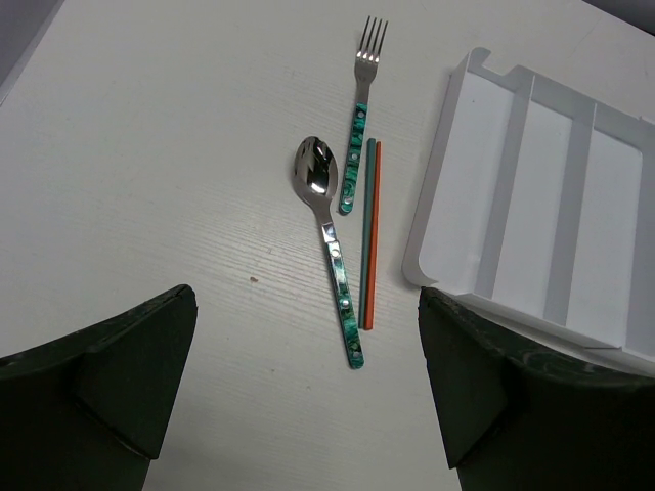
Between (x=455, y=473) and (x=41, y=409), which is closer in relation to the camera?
(x=41, y=409)

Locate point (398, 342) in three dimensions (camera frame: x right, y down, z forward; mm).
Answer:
(73, 86, 371)

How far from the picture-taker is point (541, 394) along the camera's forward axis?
0.065 meters

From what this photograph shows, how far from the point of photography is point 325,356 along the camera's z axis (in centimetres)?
35.4

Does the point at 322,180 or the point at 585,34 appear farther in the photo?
the point at 585,34

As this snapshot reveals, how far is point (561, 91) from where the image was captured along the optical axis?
1.456 feet

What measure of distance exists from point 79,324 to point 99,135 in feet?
0.541

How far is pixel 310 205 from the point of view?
0.377 metres

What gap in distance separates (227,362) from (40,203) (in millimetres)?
205

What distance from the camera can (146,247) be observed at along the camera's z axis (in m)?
0.341

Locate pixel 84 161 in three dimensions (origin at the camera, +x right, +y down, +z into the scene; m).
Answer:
(-0.204, -0.077, 0.345)

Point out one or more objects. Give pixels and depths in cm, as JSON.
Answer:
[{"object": "teal fork", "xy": [360, 123], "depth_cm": 40.4}, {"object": "teal spoon", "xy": [333, 256], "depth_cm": 36.8}]

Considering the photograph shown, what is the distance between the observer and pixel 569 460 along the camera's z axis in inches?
2.43

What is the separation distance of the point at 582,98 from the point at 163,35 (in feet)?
1.478

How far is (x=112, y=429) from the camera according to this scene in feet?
0.300

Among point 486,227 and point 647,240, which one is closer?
point 486,227

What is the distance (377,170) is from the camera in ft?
1.321

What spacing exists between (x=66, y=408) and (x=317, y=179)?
30.9 centimetres
